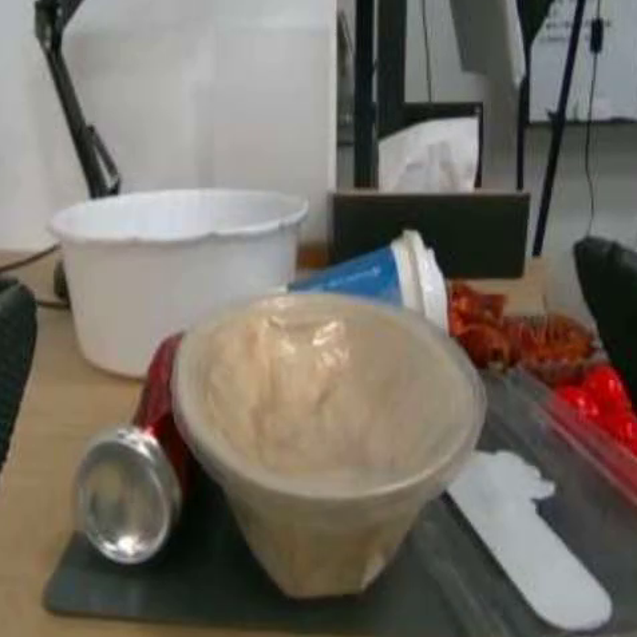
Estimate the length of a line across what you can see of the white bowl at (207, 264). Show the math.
Physical size ≈ 18.0 cm
Edges: (71, 299), (297, 242)
Size in the image = √((297 - 71)² + (299 - 242)²) = 233 px
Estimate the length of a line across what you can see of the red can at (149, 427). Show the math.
Physical size ≈ 12.2 cm
Edges: (107, 556), (180, 335)
Size in the image = √((180 - 107)² + (556 - 335)²) = 233 px
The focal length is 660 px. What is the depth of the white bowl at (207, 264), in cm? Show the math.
Distance from the camera = focal length · physical size / size in the image = 660 · 18.0 / 233 = 51.0 cm
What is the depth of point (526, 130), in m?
2.599
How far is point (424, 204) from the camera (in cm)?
74.5
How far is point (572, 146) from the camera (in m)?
2.792
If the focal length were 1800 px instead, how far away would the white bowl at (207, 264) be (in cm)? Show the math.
Distance from the camera = focal length · physical size / size in the image = 1800 · 18.0 / 233 = 139.1 cm
